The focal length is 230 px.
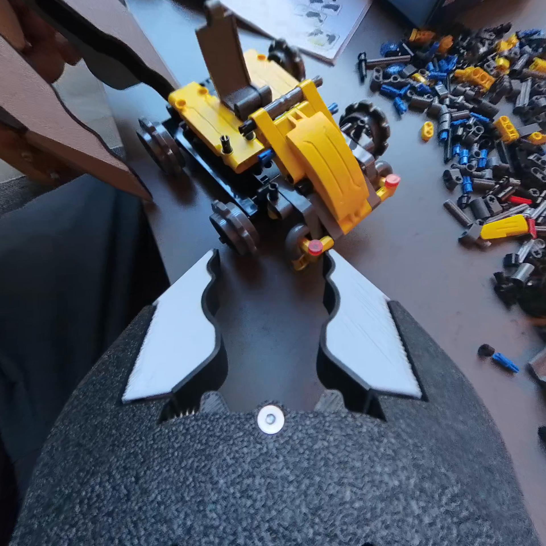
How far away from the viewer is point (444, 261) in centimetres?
16.8

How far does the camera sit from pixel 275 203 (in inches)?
4.95

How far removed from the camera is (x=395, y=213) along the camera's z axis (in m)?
0.176

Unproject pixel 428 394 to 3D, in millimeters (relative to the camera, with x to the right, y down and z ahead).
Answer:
(41, 32, 61)

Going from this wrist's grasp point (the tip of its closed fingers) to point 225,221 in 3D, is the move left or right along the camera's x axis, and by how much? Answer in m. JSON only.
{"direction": "left", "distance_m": 0.026}

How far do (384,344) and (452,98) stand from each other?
24.4 centimetres

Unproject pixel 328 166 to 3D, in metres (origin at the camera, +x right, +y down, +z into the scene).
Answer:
(0.028, -0.054, 0.117)

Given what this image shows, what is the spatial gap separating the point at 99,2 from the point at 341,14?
0.705 ft

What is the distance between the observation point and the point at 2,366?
210mm

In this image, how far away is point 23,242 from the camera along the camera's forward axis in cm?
24.3

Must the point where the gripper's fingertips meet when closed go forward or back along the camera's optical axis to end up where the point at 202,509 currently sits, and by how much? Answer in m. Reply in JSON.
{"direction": "back", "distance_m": 0.113}

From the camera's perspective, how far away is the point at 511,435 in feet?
0.464

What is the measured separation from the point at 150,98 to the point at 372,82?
19.0cm

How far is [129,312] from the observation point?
26.4cm

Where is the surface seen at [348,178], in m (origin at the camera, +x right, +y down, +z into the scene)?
(0.040, -0.050, 0.121)

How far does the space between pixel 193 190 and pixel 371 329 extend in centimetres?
15.6

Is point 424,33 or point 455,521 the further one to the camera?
point 424,33

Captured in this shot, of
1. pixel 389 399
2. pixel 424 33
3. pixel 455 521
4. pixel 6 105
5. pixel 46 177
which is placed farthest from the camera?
pixel 46 177

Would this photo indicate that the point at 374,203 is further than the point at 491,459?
Yes

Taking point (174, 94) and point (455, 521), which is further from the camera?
point (174, 94)

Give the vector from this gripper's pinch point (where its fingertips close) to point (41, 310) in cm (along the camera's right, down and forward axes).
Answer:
(-22.8, 5.1, 7.4)

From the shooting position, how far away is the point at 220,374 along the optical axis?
0.073 m

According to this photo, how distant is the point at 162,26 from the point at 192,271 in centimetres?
25.7

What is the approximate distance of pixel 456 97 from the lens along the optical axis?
198 mm

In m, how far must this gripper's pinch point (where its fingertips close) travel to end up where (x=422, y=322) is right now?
0.114

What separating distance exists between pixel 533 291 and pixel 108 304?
370 mm

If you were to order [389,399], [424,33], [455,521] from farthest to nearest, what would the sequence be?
1. [424,33]
2. [389,399]
3. [455,521]
